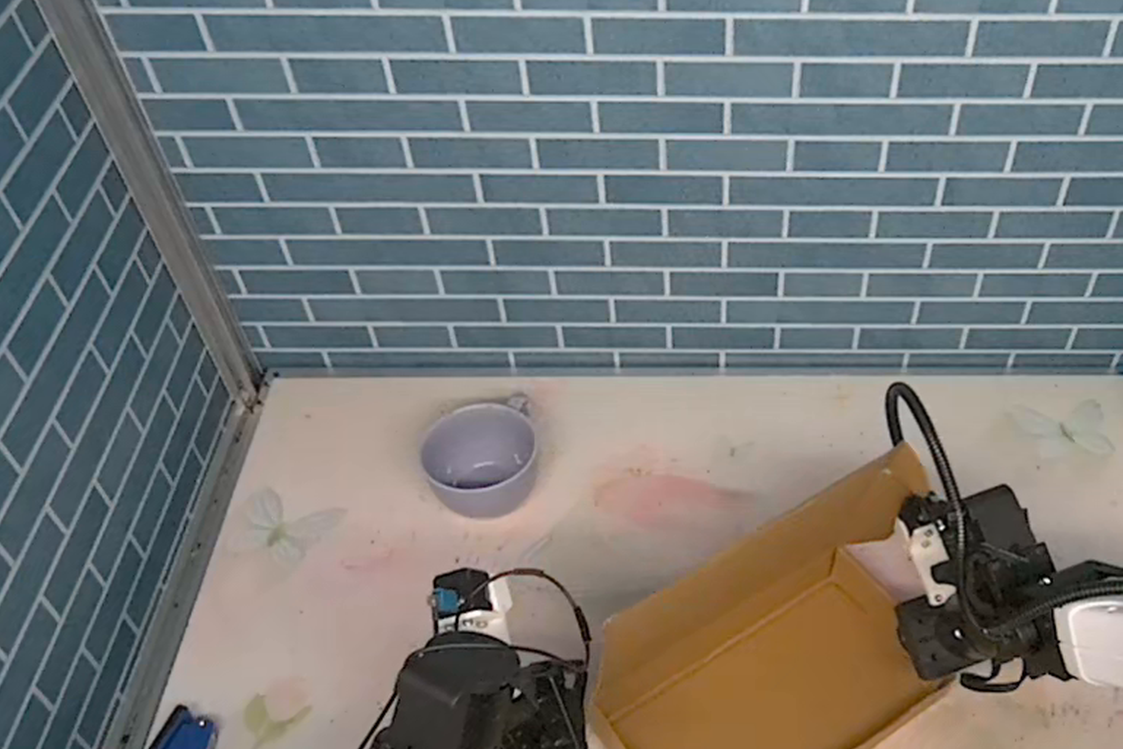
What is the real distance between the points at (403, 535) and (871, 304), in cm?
56.5
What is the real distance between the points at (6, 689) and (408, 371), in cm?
55.3
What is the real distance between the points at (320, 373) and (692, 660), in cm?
60.6
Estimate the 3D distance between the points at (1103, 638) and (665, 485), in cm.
57.0
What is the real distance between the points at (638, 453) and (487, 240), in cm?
27.8
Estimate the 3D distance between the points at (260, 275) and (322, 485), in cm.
24.4
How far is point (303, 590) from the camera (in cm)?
105.8
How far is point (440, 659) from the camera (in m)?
0.624
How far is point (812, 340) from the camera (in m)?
1.259
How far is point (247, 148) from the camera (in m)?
1.054
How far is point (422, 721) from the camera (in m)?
0.607
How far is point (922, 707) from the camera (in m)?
0.945
